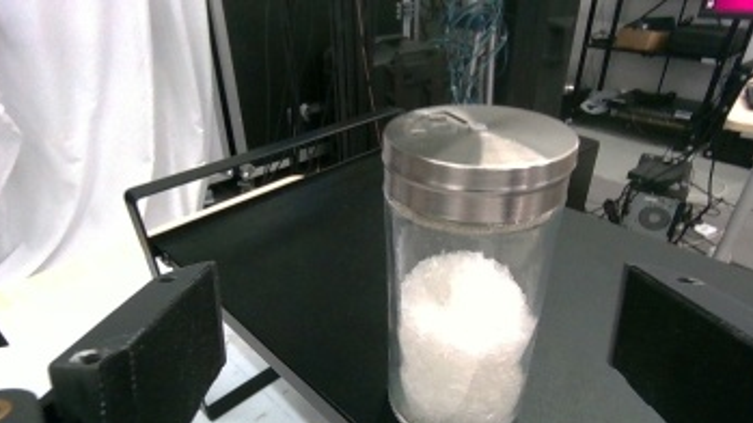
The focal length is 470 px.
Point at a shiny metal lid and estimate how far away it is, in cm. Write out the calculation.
Position in the image: (480, 160)
Edges: (385, 165), (574, 165)
Apparent span = 574 − 385 = 189 px
True span ≈ 4.5 cm
Distance = focal length × true span / apparent span = 470 × 4.5 / 189 = 11.2 cm
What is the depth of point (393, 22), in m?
2.146
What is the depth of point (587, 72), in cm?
303.8
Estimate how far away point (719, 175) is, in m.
2.278
